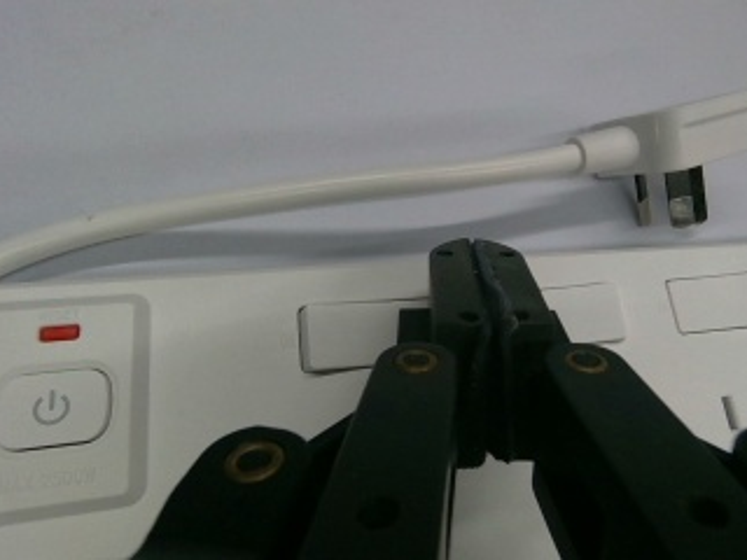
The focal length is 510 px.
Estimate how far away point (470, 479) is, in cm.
10.2
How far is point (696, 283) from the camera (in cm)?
12.6
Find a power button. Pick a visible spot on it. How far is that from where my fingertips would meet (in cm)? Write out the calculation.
Where the fingertips would meet: pixel (479, 313), depth ≈ 11.4 cm
Power button: pixel (52, 404), depth ≈ 9.0 cm
Ahead = object depth − fingertip depth = 9.0 − 11.4 = -2.4 cm
Right of the fingertips ≈ -7.9 cm
Down from the fingertips ≈ 1.5 cm
Total distance = √(ahead² + right² + down²) = √((-2.4)² + (-7.9)² + 1.5²) = 8.4 cm
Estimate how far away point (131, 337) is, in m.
0.097
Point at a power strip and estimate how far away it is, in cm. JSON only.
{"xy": [115, 369], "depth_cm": 9.4}
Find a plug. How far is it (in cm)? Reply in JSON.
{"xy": [685, 134], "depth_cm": 12.7}
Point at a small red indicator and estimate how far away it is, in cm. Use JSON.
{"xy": [57, 332], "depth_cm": 9.4}
